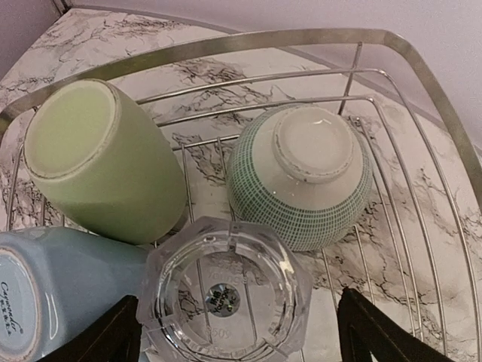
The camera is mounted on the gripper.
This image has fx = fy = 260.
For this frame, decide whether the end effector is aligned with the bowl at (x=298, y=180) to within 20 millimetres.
No.
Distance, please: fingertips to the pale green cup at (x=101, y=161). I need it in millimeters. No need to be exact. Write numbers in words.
Eighty-one millimetres.
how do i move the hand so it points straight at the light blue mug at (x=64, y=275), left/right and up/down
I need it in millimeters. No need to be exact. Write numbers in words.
Left sixty-three millimetres, then up twenty-three millimetres.
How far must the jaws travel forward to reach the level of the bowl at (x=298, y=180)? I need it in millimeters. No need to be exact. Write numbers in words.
Sixty-six millimetres.
